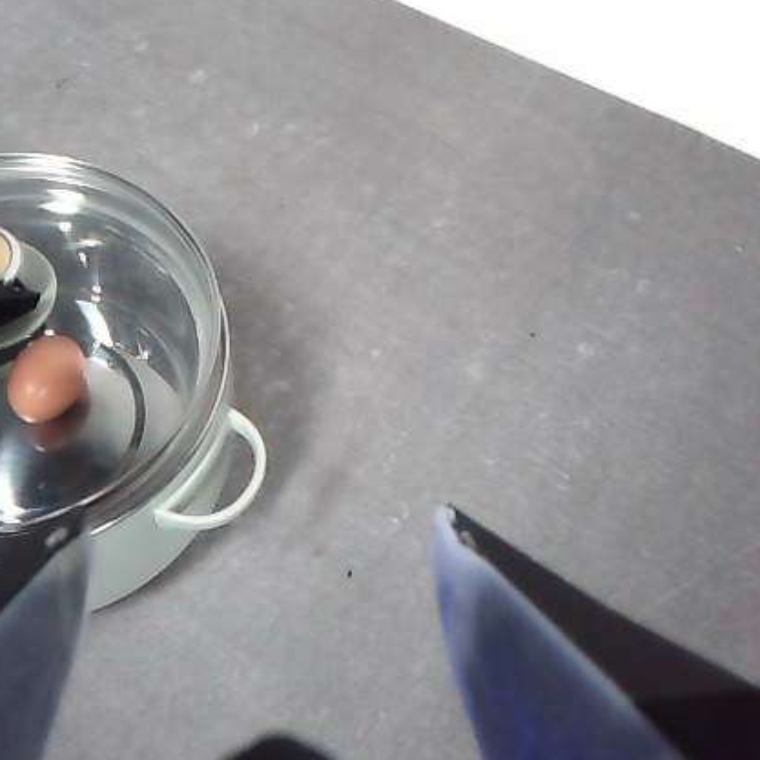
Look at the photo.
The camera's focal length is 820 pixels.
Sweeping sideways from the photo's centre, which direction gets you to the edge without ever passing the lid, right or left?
Right
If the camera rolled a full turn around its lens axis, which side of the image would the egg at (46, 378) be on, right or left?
Left
